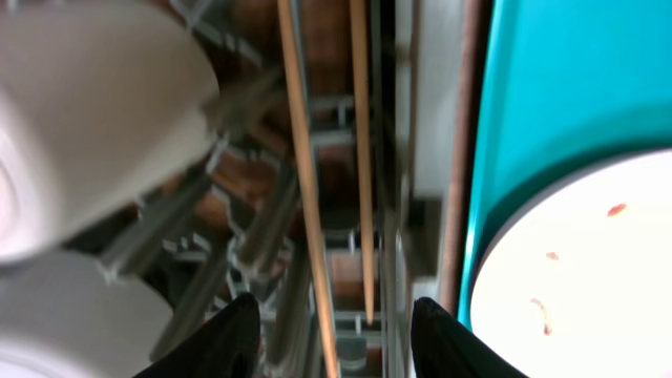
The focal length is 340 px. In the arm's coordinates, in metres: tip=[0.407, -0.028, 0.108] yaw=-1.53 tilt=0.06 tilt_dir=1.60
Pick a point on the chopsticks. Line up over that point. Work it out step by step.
Chopsticks: at (302, 158)
Going straight down, the gripper lands at: (347, 171)
Gap right in the image ≈ -0.019 m
Gap up in the image ≈ 0.016 m
Image right, in the arm's axes = (cos(yaw), sin(yaw)) = (cos(-1.53), sin(-1.53)) = (0.041, -0.999)
Image up, in the arm's axes = (-sin(yaw), cos(yaw)) = (0.999, 0.041)
Move = gap right × image right + gap up × image up = -0.019 × (0.041, -0.999) + 0.016 × (0.999, 0.041) = (0.015, 0.020) m
Target = tip + move = (0.407, -0.028) + (0.015, 0.020) = (0.422, -0.008) m
Length of the move = √(0.015² + 0.020²) = 0.025 m
Lined up already (within 0.02 m)? 0.025 ≥ 0.02, so no
